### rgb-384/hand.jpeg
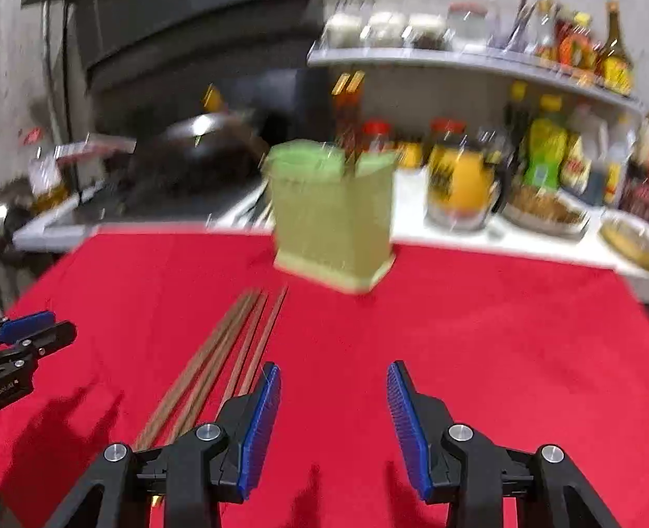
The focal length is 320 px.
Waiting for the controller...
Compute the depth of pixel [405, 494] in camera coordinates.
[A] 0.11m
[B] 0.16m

B

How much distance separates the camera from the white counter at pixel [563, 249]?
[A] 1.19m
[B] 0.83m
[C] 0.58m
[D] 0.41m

D

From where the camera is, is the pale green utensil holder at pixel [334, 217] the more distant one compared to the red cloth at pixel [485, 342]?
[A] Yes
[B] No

A

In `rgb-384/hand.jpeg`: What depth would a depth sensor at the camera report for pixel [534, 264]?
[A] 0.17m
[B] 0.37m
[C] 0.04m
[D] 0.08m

B

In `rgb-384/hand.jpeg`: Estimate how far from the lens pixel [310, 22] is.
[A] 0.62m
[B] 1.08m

A

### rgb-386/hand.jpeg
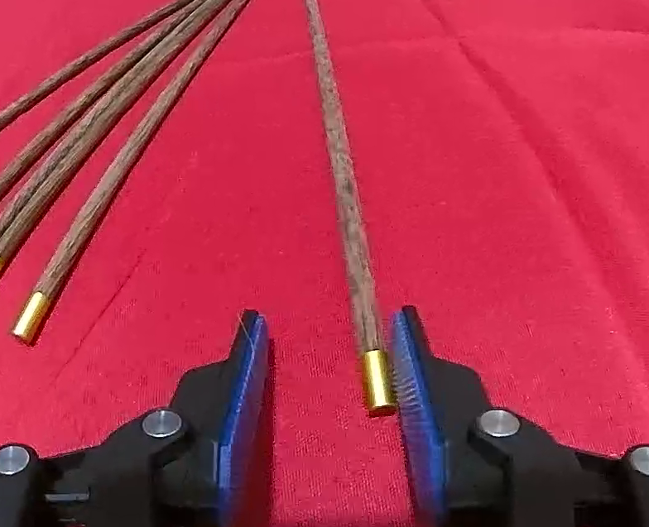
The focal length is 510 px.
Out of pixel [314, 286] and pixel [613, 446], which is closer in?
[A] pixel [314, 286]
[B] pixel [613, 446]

B

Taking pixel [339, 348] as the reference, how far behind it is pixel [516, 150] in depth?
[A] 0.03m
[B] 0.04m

B

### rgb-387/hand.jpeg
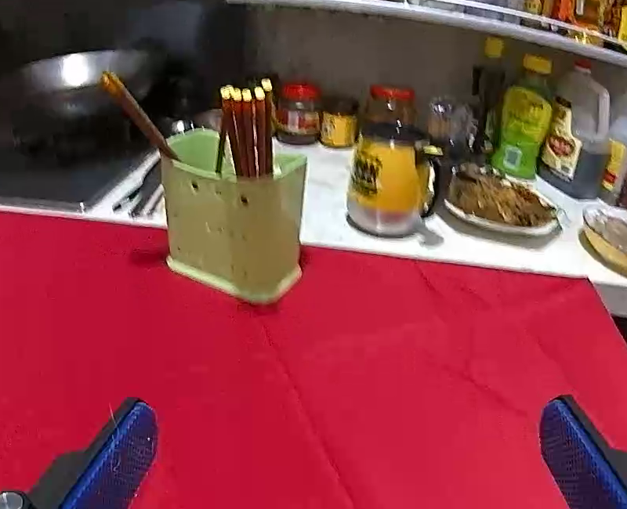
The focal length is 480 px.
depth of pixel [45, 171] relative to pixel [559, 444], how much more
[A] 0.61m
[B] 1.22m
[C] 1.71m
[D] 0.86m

A

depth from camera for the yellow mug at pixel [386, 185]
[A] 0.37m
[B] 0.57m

B

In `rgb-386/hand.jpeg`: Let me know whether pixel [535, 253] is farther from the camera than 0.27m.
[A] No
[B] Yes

A

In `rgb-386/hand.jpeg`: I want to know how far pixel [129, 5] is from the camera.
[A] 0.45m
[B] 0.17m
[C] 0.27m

C

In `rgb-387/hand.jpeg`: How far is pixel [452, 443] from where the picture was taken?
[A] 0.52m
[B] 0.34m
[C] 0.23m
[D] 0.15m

B

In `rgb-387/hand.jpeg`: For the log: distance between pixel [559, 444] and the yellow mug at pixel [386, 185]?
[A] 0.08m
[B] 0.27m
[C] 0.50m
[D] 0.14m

C

